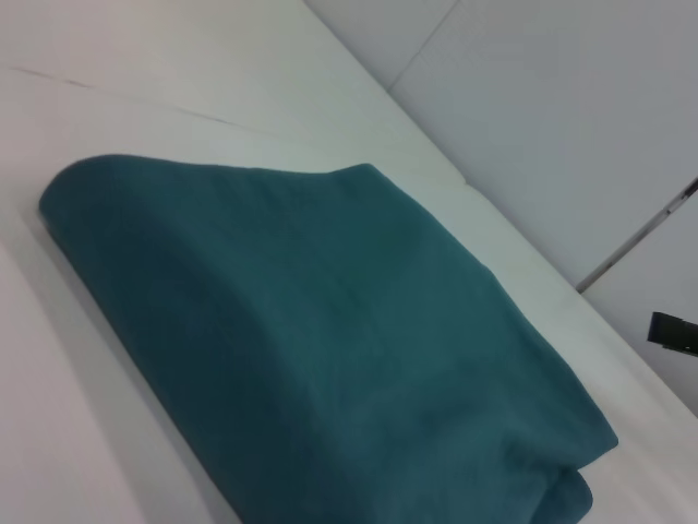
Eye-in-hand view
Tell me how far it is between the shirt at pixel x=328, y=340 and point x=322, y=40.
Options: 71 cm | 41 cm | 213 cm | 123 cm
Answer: 71 cm
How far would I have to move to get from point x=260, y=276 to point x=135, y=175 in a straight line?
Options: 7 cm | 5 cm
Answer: 7 cm
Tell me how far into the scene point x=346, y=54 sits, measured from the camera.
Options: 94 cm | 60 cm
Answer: 94 cm
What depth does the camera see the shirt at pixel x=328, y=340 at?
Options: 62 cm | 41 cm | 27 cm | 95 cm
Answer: 27 cm
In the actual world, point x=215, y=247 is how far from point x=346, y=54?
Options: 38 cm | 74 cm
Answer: 74 cm
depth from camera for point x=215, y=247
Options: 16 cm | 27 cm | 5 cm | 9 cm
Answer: 27 cm
